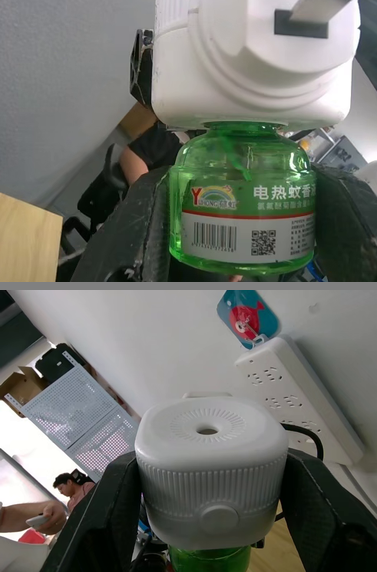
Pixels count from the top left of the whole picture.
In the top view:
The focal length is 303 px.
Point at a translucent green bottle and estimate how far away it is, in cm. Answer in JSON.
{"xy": [243, 207], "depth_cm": 7.8}
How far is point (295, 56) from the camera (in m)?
0.064
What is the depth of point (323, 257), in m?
0.082
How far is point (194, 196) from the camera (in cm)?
8.3
